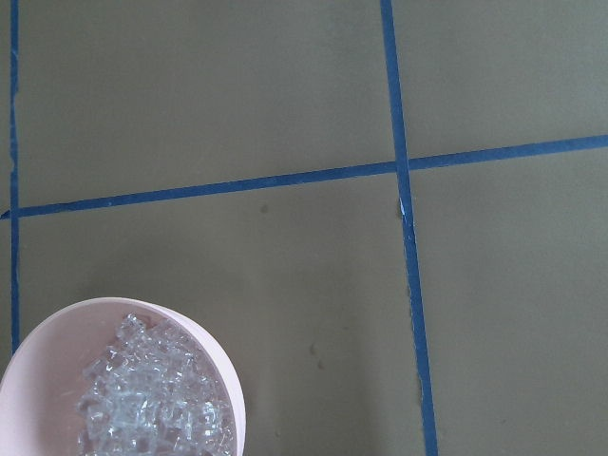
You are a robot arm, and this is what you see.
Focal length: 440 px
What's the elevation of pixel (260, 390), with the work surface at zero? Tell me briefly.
Its height is 0 mm.
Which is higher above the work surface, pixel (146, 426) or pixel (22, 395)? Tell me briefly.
Pixel (22, 395) is higher.
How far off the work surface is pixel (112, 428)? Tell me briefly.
It's 48 mm up.
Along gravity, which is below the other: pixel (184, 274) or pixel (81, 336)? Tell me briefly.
It's pixel (184, 274).
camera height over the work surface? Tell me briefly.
The camera is at 397 mm.
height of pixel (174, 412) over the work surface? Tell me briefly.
Its height is 50 mm.
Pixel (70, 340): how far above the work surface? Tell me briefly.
It's 66 mm up.
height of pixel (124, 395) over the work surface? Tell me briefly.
Its height is 49 mm.
